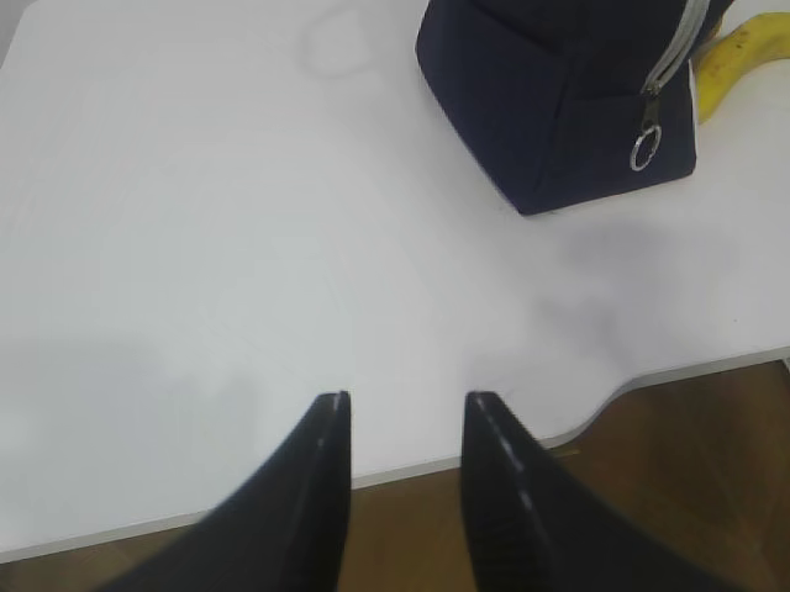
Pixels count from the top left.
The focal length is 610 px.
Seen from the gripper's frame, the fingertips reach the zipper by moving sixteen centimetres right, seven centimetres up and twenty-nine centimetres forward.
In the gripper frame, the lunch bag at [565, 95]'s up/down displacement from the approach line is five centimetres up.
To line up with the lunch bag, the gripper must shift right.
